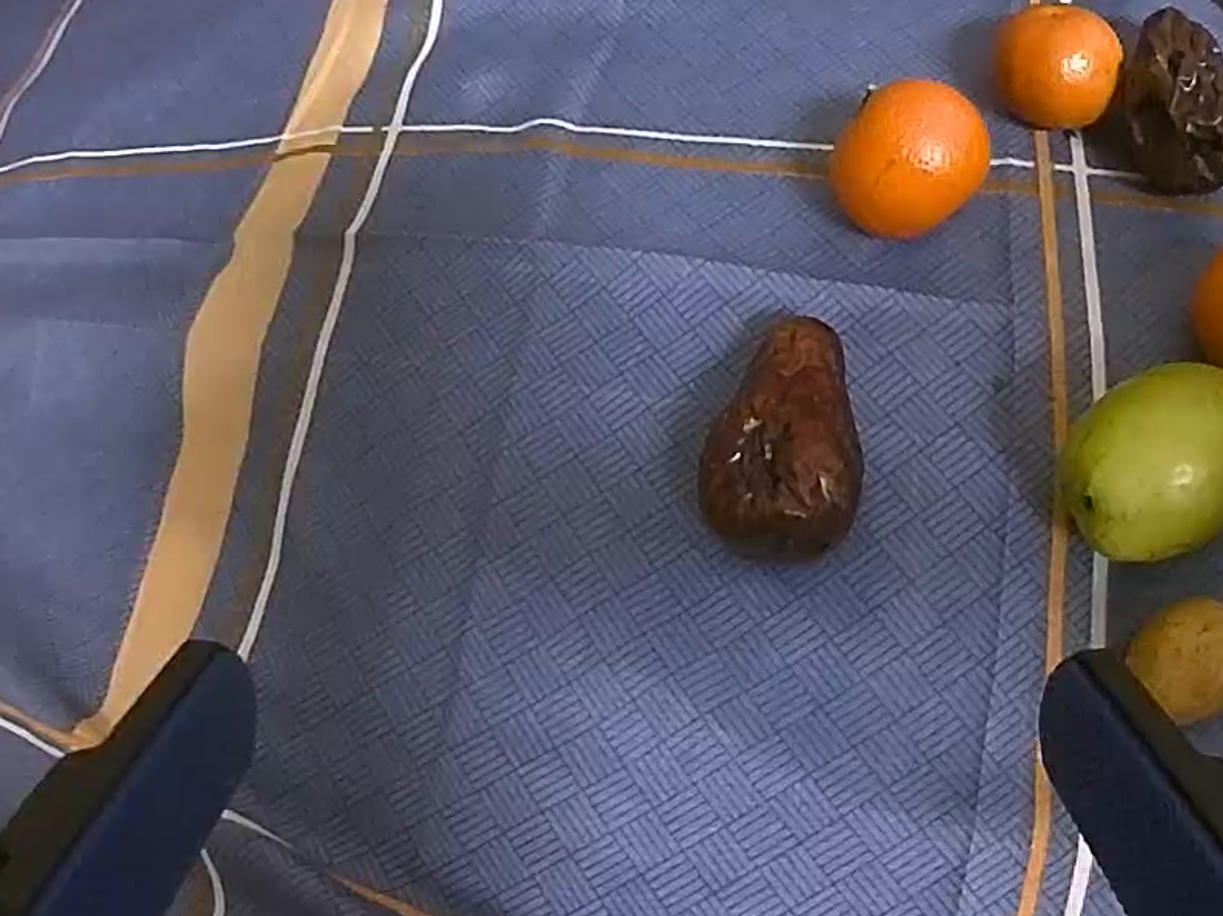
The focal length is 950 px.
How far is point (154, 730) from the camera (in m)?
0.079
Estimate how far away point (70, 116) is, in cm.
34.3
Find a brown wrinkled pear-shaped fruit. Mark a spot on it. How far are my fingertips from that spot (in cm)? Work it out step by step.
Where the fingertips would meet: at (637, 614), depth ≈ 13.1 cm
Brown wrinkled pear-shaped fruit: at (781, 458), depth ≈ 18.3 cm
Forward = object depth - fingertip depth = 18.3 - 13.1 = 5.2 cm
Right of the fingertips ≈ 2.8 cm
Down from the fingertips ≈ -1.7 cm
Total distance = √(forward² + right² + down²) = √(5.2² + 2.8² + (-1.7)²) = 6.1 cm
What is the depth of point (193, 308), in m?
0.273
